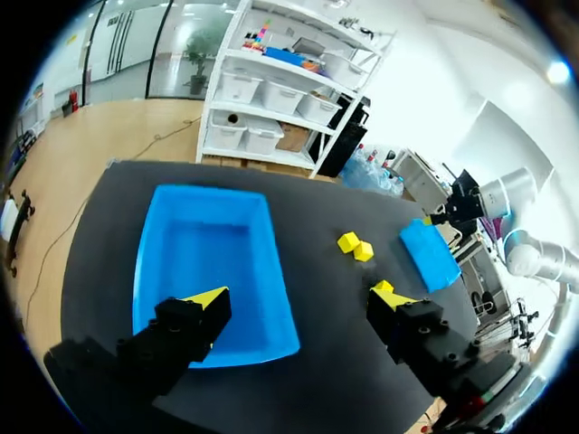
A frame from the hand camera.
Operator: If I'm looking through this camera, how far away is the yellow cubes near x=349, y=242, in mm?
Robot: I'd say 377 mm.
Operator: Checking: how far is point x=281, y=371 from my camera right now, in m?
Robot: Somewhere near 0.195 m.
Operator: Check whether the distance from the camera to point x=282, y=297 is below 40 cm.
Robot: Yes.
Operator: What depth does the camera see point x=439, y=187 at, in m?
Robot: It's 2.079 m away.
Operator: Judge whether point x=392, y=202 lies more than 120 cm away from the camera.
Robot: No.
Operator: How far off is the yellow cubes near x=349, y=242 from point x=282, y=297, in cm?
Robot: Straight line: 21.7 cm.
